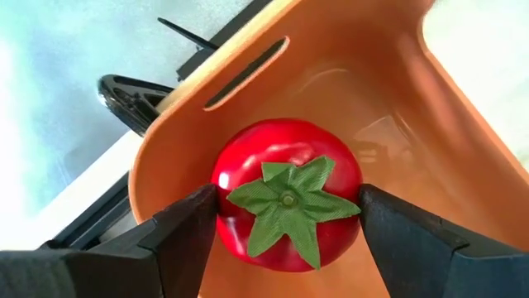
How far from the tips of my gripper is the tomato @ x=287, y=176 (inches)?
0.9in
